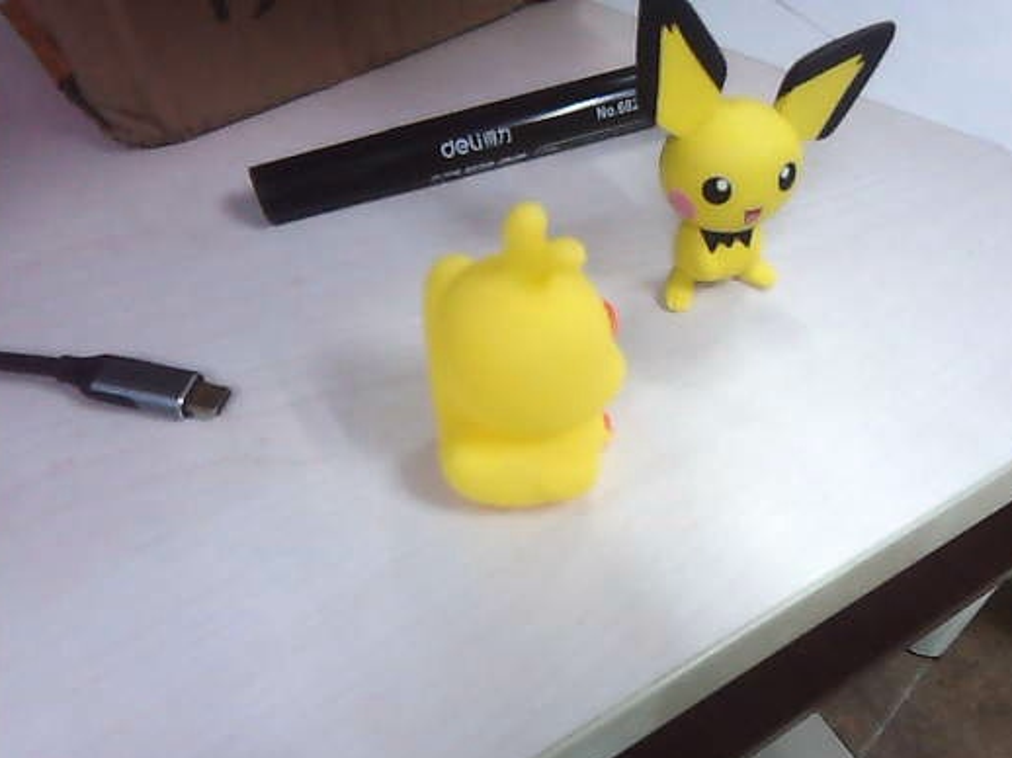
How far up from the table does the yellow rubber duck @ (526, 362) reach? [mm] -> Approximately 59 millimeters.
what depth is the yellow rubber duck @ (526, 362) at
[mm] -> Approximately 161 millimeters.
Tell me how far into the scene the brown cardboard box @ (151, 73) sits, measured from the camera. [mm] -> Approximately 247 millimeters.
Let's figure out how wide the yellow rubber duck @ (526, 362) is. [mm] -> Approximately 37 millimeters.
